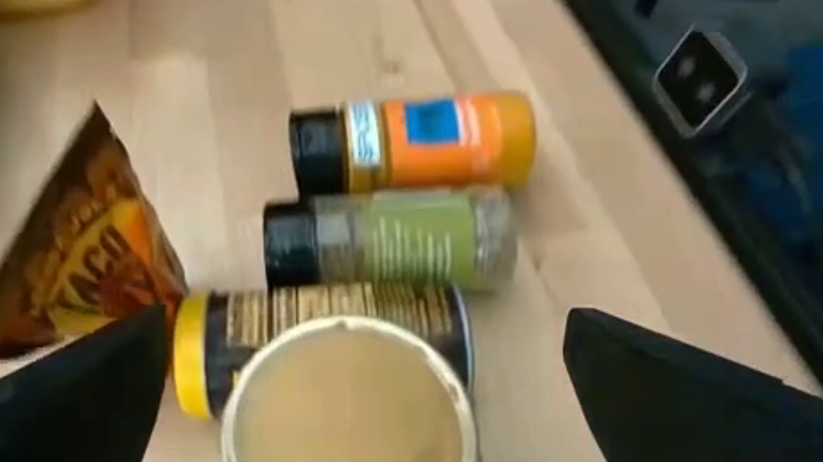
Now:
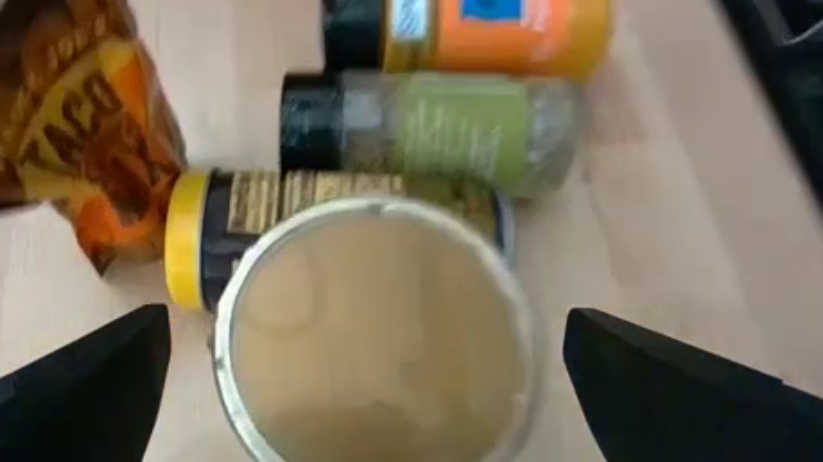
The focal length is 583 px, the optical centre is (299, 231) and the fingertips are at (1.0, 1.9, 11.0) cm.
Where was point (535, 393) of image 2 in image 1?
[477, 459]
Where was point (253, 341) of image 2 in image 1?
[253, 441]
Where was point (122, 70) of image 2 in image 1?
[130, 223]
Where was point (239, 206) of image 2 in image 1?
[235, 323]
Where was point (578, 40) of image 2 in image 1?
[509, 151]
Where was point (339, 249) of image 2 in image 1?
[316, 361]
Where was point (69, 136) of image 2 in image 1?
[89, 281]
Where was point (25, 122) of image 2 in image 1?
[55, 275]
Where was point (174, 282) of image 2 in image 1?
[184, 393]
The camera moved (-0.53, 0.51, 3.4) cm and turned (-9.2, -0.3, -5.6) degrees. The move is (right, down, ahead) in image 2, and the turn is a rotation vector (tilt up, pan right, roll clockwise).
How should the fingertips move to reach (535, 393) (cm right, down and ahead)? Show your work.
Match in image 1: (477, 459)
Lens distortion: small
Without the rotation = (477, 459) rotated by (9.2, 0.3, 5.6) degrees = (454, 372)
Disparity in x = 454 - 535 = -81 px
Pixels from centre = 454 - 299 = 155 px
Depth = (focal length * move right - pixels from centre * move ahead) / disparity = (583 * (-0.53) - 155 * 3.4) / (-81) = (-308.99 - 527) / (-81) = -835.99 / (-81) = 10.3 cm
Right of the camera = (x - centre x) * depth / focal length = (535 - 299) * 10.3 / 583 = 4.2 cm
Down from the camera = (y - centre y) * depth / focal length = (393 - 231) * 10.3 / 583 = 2.9 cm
From the fingertips = (right, down, depth) - fingertips = (4.2, 2.9, 10.3) - (1.0, 1.9, 11.0) = (3.2, 1.0, -0.7) cm
Between the fingers? maybe
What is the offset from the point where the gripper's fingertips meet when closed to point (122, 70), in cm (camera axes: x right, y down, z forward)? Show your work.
Match in image 1: (130, 223)
Lens distortion: small
Without the rotation = (130, 223) rotated by (9.2, 0.3, 5.6) degrees = (137, 112)
Disparity in y = 112 - 70 = 42 px
Pixels from centre = 112 - 231 = -119 px
Depth = (focal length * move down - pixels from centre * move ahead) / disparity = (583 * 0.51 - (-119) * 3.4) / 42 = (297.33 - (-404.6)) / 42 = 701.93 / 42 = 16.7 cm
Right of the camera = (x - centre x) * depth / focal length = (122 - 299) * 16.7 / 583 = -5.1 cm
Down from the camera = (y - centre y) * depth / focal length = (70 - 231) * 16.7 / 583 = -4.6 cm
From the fingertips = (right, down, depth) - fingertips = (-5.1, -4.6, 16.7) - (1.0, 1.9, 11.0) = (-6.1, -6.5, 5.7) cm
Between the fingers? no
